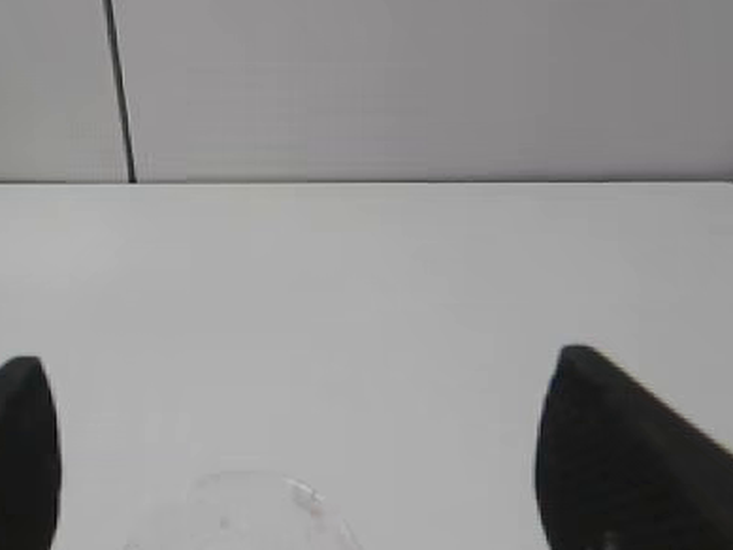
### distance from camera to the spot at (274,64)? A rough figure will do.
51 centimeters.

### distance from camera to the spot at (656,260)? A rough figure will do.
52 centimeters.

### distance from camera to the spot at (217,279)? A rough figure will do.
49 centimeters.

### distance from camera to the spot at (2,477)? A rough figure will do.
10 centimeters.

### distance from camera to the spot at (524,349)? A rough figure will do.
46 centimeters.

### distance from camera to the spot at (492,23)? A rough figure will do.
50 centimeters.

